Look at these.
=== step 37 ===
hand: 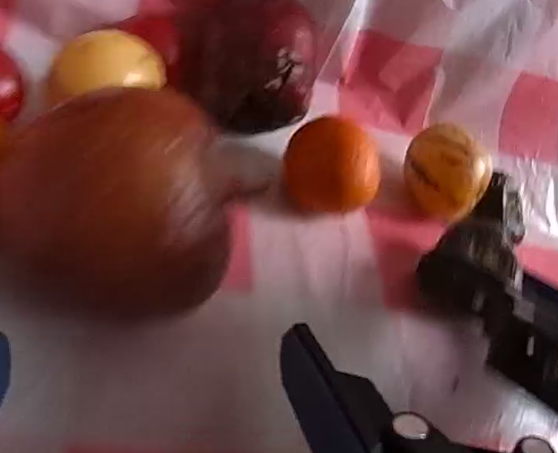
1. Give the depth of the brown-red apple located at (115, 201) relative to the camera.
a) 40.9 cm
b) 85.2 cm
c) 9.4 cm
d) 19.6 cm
c
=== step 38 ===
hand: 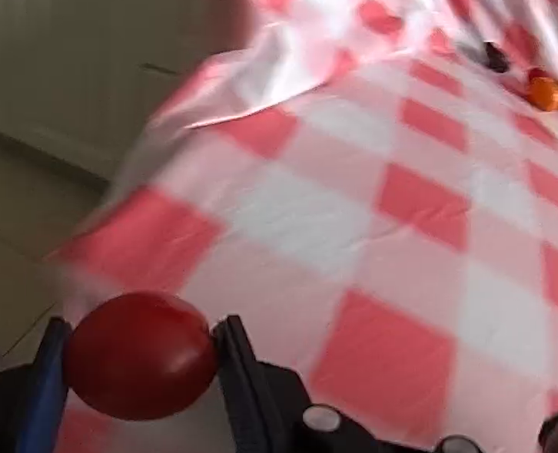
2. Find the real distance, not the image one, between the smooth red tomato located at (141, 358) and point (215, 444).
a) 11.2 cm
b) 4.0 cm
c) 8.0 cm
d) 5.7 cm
c
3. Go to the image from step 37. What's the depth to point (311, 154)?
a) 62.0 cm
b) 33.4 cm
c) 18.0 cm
c
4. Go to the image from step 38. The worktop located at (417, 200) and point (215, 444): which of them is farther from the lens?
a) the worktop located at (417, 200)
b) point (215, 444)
a
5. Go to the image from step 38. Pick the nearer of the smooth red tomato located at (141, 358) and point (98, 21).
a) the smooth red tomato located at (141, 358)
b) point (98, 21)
a
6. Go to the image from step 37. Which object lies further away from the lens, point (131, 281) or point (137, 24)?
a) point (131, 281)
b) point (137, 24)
b
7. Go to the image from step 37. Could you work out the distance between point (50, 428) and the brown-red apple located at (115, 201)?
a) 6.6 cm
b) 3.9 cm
a
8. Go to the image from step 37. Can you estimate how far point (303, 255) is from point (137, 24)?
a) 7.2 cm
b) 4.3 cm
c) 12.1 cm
c
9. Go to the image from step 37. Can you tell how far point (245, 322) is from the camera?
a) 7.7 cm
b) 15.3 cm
b
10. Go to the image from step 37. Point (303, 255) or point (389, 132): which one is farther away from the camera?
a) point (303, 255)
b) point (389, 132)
b
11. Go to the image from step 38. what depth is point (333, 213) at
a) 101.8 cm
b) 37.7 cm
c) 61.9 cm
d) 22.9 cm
d
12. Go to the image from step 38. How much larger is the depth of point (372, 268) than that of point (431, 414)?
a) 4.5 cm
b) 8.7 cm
a
